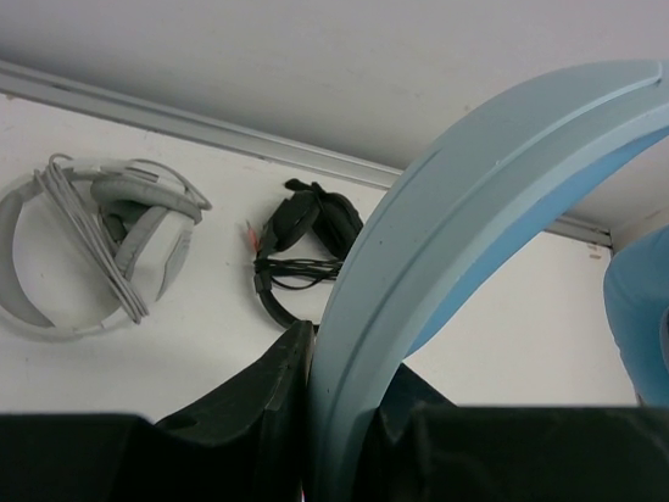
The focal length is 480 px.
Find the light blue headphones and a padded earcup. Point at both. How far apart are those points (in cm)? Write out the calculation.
Light blue headphones: at (512, 167), depth ≈ 7.9 cm
Padded earcup: at (113, 191), depth ≈ 49.6 cm
Gap in the image plane ≈ 28.8 cm
Depth gap = 49.6 - 7.9 = 41.7 cm
Total distance = √(gap in the image plane² + depth gap²) = √(28.8² + 41.7²) = 50.7 cm
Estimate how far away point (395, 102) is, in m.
0.669
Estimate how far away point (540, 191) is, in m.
0.078
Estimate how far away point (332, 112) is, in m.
0.685
